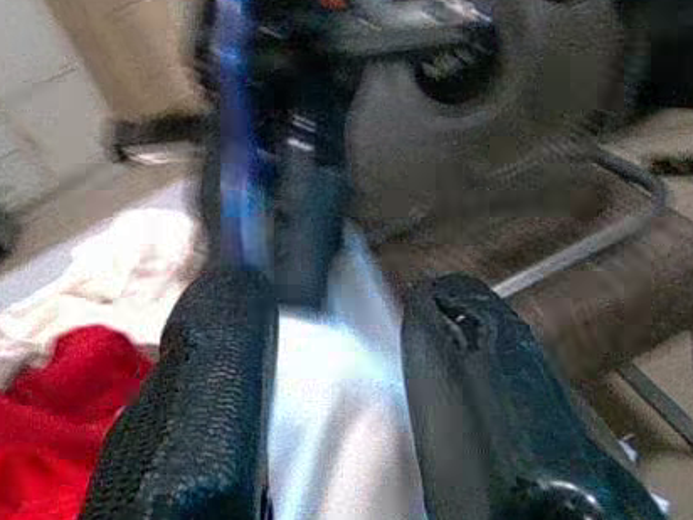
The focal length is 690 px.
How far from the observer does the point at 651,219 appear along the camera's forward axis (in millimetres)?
855

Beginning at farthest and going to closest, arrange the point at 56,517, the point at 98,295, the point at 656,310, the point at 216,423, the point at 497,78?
the point at 656,310 > the point at 497,78 > the point at 98,295 > the point at 56,517 > the point at 216,423

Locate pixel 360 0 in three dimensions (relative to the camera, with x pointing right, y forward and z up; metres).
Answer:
(0.004, 0.193, 0.073)

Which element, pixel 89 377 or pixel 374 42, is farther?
pixel 89 377

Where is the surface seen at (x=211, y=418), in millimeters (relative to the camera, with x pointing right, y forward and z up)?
(-13, 62, -15)

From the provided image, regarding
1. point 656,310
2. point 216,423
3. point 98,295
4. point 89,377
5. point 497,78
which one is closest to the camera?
point 216,423

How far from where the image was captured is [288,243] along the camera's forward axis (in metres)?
0.18

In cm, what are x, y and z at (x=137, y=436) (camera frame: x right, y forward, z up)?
(-1.9, 6.1, -1.6)

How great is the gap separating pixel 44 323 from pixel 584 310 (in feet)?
1.92

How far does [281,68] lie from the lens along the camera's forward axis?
18.0 cm

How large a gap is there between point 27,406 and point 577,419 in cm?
41.6

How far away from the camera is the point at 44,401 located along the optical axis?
0.42m

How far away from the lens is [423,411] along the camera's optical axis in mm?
89

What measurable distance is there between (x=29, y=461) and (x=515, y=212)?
71.0 cm

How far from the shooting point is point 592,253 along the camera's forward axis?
845mm

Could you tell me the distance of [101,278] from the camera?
1.958ft

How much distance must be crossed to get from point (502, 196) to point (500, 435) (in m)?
0.87

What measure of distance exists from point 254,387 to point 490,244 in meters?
0.87

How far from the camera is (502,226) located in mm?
924

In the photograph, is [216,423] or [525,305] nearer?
[216,423]

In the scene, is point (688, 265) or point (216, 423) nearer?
point (216, 423)

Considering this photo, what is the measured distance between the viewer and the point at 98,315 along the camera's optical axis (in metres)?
0.56
